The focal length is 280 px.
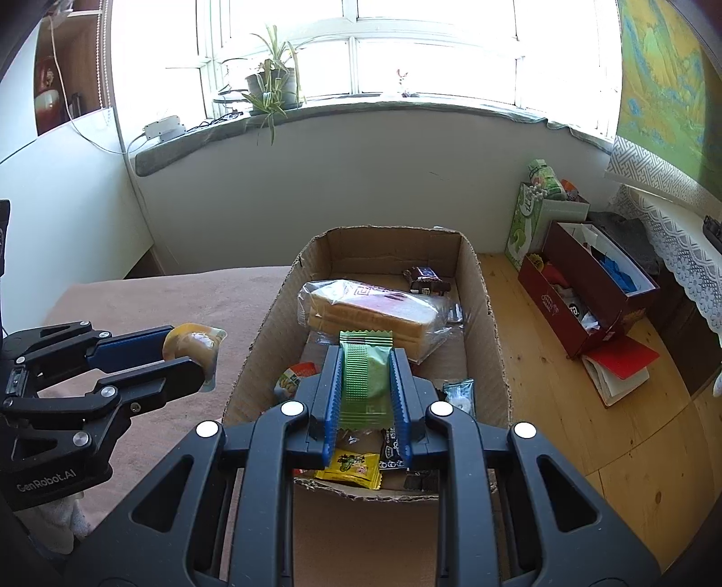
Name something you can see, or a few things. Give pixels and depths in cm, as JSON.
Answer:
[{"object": "bagged sponge cake", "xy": [374, 312], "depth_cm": 20.0}, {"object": "dark chocolate bar", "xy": [424, 278], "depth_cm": 26.4}, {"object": "box wall", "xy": [266, 334], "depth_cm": 20.8}, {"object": "wooden floor", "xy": [564, 429], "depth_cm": 37.2}, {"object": "dark red box", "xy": [582, 294], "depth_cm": 50.3}, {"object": "green wafer packet", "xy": [365, 375], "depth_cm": 11.8}]

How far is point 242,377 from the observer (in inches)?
6.79

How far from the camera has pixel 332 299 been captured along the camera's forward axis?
0.209 m

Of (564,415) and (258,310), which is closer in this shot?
(258,310)

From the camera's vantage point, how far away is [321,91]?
1119 millimetres

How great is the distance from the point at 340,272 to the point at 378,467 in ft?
0.776

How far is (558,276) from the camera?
0.581 m

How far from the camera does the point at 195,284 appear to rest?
1.172 feet

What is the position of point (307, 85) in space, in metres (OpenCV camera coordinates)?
(-0.268, -0.984, 1.098)

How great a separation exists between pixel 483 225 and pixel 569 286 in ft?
1.021

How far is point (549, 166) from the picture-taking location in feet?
1.998

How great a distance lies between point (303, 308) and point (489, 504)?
191 mm

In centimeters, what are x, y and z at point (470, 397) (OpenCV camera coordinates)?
(8.3, 8.6, 19.1)

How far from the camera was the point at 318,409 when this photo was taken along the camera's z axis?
7.9cm

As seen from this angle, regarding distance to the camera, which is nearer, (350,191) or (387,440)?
(387,440)

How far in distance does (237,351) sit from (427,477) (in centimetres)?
21.8

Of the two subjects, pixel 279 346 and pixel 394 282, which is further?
pixel 394 282

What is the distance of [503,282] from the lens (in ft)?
2.317
